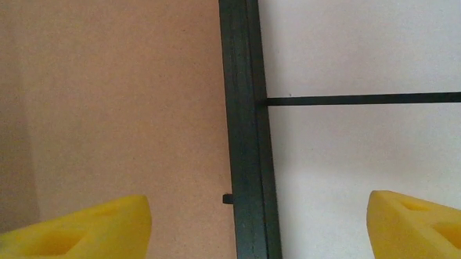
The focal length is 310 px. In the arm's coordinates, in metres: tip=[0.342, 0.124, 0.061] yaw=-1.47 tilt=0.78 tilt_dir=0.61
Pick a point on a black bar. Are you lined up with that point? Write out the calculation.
Black bar: pixel (251, 159)
Spot straight below the gripper: (304, 192)
Gap right in the picture ≈ -0.023 m
Gap up in the picture ≈ 0.015 m
Picture right, in the arm's axes = (cos(yaw), sin(yaw)) = (cos(-1.47), sin(-1.47)) = (0.101, -0.995)
Picture up, in the arm's axes = (-sin(yaw), cos(yaw)) = (0.995, 0.101)
Move = gap right * picture right + gap up * picture up = -0.023 * (0.101, -0.995) + 0.015 * (0.995, 0.101) = (0.013, 0.024) m
New position = tip + move = (0.342, 0.124) + (0.013, 0.024) = (0.355, 0.148) m
Distance to move = sqrt(0.013^2 + 0.024^2) = 0.027 m
Lined up (within 0.02 m)? 0.027 >= 0.02, so no
